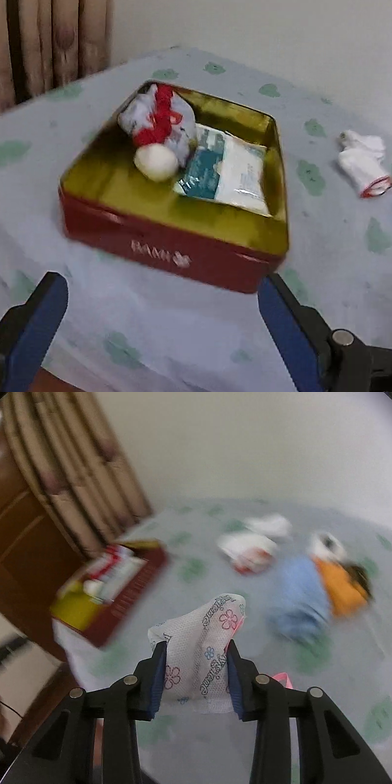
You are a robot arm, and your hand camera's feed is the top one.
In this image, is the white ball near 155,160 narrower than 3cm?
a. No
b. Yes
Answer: a
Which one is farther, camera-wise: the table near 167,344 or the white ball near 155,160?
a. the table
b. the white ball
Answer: b
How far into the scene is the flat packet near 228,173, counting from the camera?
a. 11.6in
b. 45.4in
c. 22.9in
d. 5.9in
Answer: a
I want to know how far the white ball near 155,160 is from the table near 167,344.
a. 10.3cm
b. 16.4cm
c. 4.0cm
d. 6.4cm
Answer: b
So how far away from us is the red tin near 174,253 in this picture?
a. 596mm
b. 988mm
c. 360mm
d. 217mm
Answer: d
